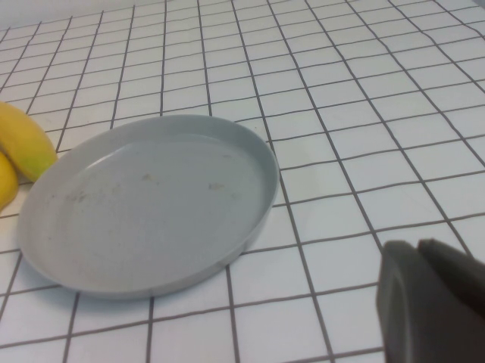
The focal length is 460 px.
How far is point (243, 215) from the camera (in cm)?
32.5
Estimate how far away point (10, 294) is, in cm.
30.3
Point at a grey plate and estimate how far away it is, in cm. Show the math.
Location: (152, 204)
Opposite edges: (18, 245), (278, 171)
Apparent span = sqrt((278 - 18)**2 + (245 - 171)**2) = 270 px
True span ~ 18.6 cm
Depth = focal length * true span / apparent span = 460 * 18.6 / 270 = 31.7 cm
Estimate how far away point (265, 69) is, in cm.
49.4
